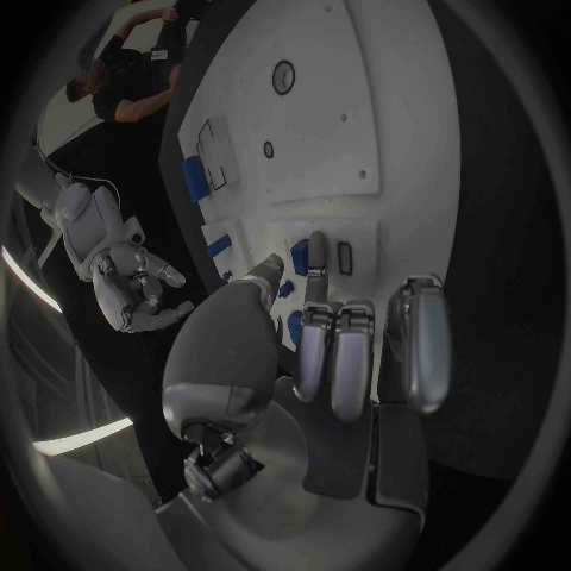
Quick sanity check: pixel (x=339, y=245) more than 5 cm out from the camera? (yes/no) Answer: yes
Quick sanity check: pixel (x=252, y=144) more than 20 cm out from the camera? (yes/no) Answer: no
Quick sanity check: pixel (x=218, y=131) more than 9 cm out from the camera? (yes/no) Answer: yes
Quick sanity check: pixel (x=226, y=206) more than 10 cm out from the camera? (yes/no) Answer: yes
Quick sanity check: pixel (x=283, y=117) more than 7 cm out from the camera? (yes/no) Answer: yes
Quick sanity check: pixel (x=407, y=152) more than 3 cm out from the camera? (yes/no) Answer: yes
